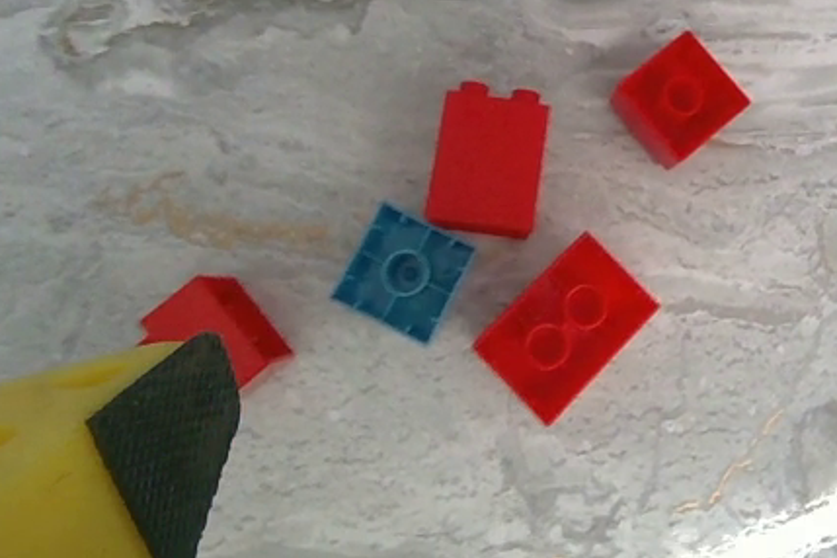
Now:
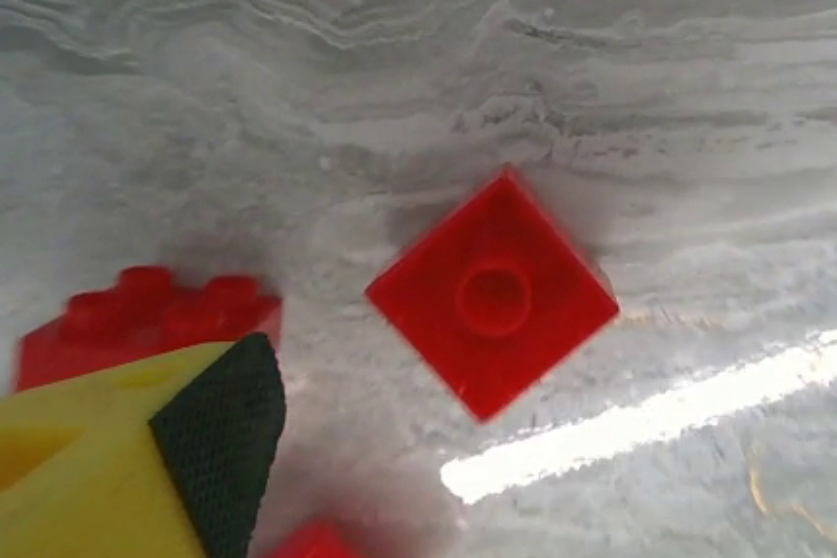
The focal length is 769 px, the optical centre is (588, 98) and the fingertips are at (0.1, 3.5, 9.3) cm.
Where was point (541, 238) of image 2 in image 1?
[705, 66]
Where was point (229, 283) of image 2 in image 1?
[523, 95]
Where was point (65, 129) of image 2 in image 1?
[424, 27]
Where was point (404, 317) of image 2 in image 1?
[637, 101]
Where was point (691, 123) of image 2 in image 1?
[769, 37]
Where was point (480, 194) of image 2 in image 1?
[675, 39]
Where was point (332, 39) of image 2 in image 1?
out of view
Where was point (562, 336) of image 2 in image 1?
[717, 117]
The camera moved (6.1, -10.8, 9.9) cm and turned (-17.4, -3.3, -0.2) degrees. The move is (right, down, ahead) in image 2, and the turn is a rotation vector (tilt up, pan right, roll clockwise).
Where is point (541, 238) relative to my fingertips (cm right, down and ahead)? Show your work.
In image 1: (705, 66)
Lens distortion: small
Without the rotation = (705, 66) rotated by (17.4, 3.3, 0.2) degrees = (760, -180)
Disparity in y = -180 − 238 = -418 px
Pixels from centre = -180 − 98 = -278 px
Depth = (focal length × move down − pixels from centre × move ahead) / disparity = (769 × (-10.8) − (-278) × 9.9) / (-418) = (-8305.2 − (-2752.2)) / (-418) = -5553 / (-418) = 13.3 cm
Right of the camera = (x − centre x) × depth / focal length = (541 − 588) × 13.3 / 769 = -0.8 cm
Down from the camera = (y − centre y) × depth / focal length = (238 − 98) × 13.3 / 769 = 2.4 cm
From the fingertips = (right, down, depth) − fingertips = (-0.8, 2.4, 13.3) − (0.1, 3.5, 9.3) = (-0.9, -1.1, 4.0) cm
Would the fingertips close on that exact spot? no
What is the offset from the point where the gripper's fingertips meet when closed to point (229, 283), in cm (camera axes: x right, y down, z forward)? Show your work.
In image 1: (523, 95)
Lens distortion: small
Without the rotation = (523, 95) rotated by (17.4, 3.3, 0.2) degrees = (566, -146)
Disparity in y = -146 − 283 = -429 px
Pixels from centre = -146 − 98 = -244 px
Depth = (focal length × move down − pixels from centre × move ahead) / disparity = (769 × (-10.8) − (-244) × 9.9) / (-429) = (-8305.2 − (-2415.6)) / (-429) = -5889.6 / (-429) = 13.7 cm
Right of the camera = (x − centre x) × depth / focal length = (229 − 588) × 13.7 / 769 = -6.4 cm
Down from the camera = (y − centre y) × depth / focal length = (283 − 98) × 13.7 / 769 = 3.3 cm
From the fingertips = (right, down, depth) − fingertips = (-6.4, 3.3, 13.7) − (0.1, 3.5, 9.3) = (-6.5, -0.2, 4.4) cm
Would the fingertips close on that exact spot? no
